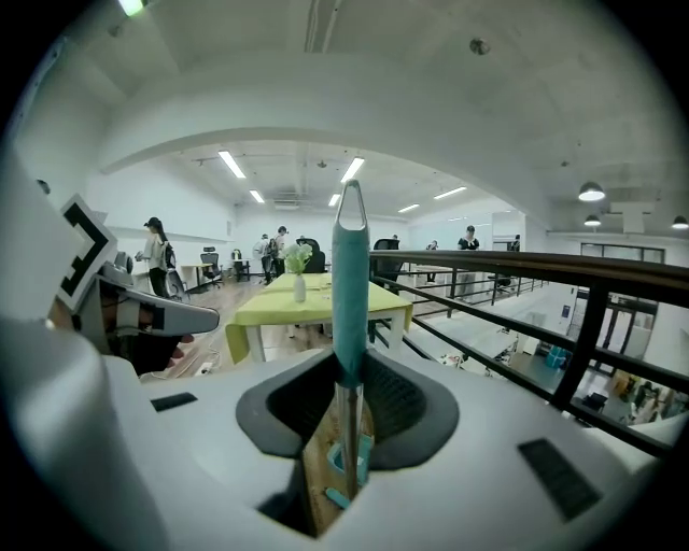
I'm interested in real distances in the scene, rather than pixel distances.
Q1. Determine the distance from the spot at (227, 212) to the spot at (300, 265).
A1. roughly 630 centimeters

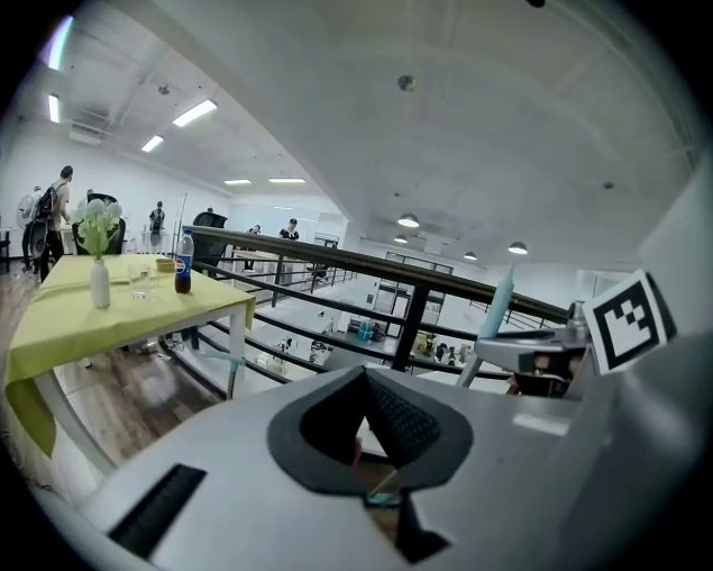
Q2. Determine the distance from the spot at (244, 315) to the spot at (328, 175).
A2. roughly 266 centimeters

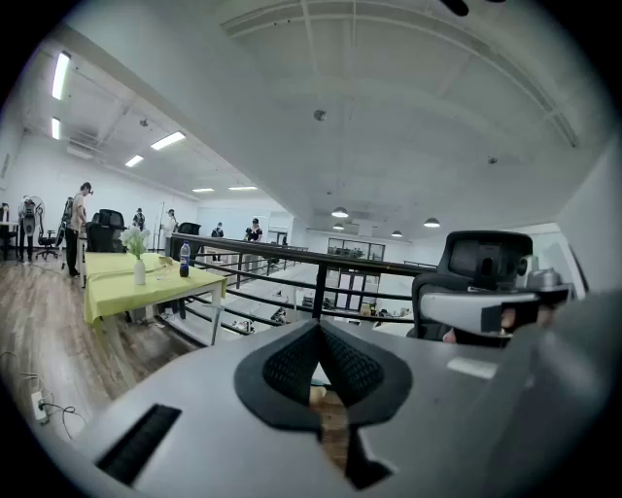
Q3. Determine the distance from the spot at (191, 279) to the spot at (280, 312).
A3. roughly 507 centimeters

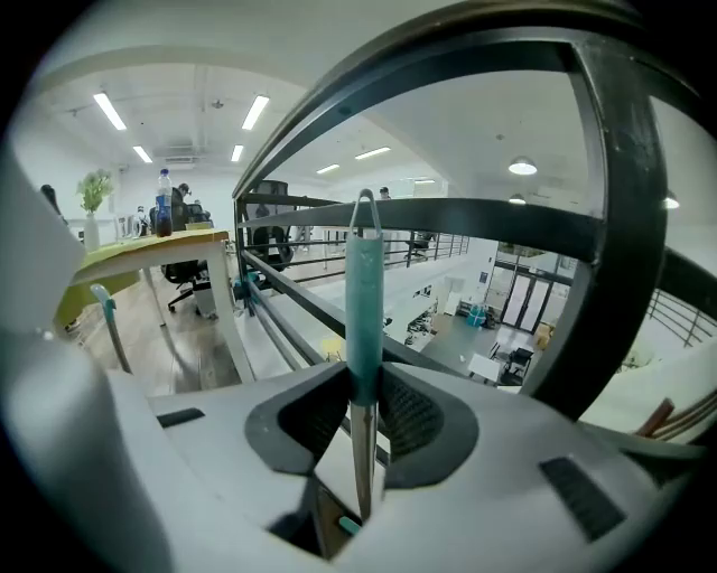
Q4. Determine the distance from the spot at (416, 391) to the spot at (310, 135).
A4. roughly 40 centimeters

